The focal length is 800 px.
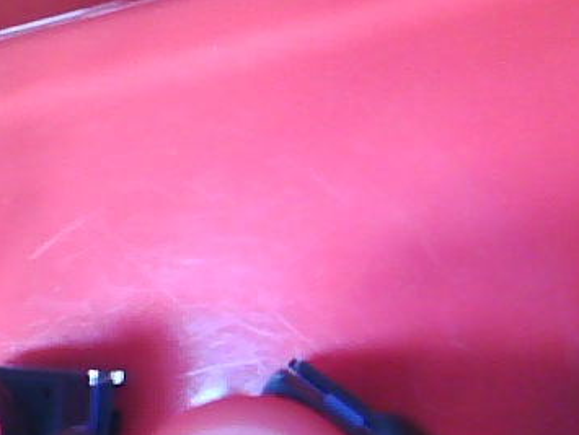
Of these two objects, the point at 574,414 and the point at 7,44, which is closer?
the point at 574,414

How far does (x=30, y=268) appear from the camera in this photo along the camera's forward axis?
19.5 centimetres

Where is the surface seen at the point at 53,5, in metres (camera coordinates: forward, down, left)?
(0.199, -0.052, 0.058)

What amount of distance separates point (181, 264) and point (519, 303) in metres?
0.078

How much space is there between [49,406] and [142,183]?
0.069m

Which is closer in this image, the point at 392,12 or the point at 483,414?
the point at 483,414

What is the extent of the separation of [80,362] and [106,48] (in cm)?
7.9

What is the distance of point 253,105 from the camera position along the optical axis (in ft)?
0.651

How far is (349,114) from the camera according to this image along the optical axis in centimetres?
19.6

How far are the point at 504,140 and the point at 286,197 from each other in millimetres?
52

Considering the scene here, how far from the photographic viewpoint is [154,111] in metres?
0.200

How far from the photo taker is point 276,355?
18.6 centimetres

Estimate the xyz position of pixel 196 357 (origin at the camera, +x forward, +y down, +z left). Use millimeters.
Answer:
(187, 33, 22)

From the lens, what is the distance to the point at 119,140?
0.654ft

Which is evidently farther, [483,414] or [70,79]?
[70,79]

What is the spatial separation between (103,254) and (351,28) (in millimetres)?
82

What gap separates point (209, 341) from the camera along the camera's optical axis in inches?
7.39

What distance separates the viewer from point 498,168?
0.626 ft

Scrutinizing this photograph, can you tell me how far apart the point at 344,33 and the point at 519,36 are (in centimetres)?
4.0

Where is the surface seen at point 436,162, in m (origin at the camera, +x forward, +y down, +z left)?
(0.192, -0.013, -0.034)

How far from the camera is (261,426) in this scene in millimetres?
102
